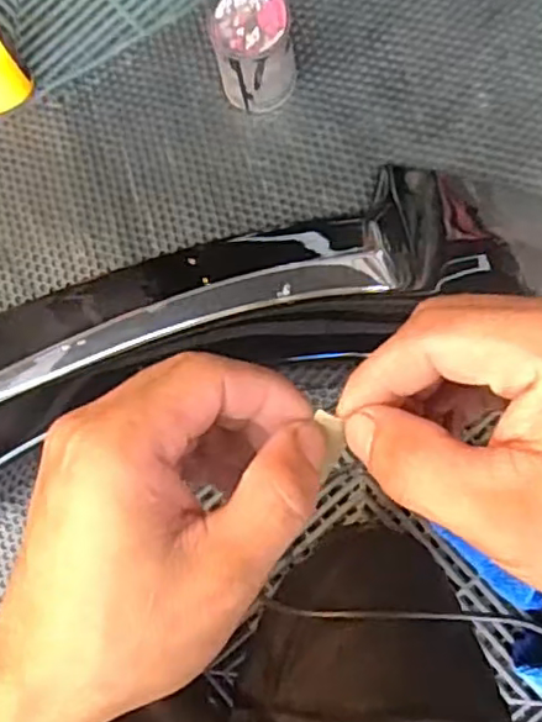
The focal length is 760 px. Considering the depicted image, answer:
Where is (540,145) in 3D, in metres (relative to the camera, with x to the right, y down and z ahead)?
(0.260, -0.209, 0.759)

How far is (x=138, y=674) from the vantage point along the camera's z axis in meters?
0.21

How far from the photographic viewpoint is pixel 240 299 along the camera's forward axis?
2.250 ft

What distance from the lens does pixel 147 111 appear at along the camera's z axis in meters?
0.78

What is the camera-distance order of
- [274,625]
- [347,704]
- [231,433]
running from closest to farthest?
[231,433] < [347,704] < [274,625]

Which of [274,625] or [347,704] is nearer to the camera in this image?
[347,704]

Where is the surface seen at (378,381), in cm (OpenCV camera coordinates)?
(3.3, 0.7, 24.0)

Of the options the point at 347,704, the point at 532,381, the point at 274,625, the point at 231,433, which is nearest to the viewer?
the point at 532,381

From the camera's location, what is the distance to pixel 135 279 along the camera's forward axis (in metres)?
0.74

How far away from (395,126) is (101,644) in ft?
2.18

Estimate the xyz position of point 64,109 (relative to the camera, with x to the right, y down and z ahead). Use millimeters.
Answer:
(-216, -262, 790)

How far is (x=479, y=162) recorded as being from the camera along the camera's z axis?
29.80 inches

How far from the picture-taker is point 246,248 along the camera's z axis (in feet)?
2.48

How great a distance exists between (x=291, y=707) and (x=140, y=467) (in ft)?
1.35

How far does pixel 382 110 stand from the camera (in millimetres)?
772

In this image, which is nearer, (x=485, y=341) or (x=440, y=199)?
(x=485, y=341)

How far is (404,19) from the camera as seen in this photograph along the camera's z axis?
30.76 inches

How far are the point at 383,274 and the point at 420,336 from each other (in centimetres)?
46.9

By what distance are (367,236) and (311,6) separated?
0.860 ft

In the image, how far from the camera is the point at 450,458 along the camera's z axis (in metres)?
0.22

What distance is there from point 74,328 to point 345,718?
1.393 feet

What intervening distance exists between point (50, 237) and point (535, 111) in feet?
1.64
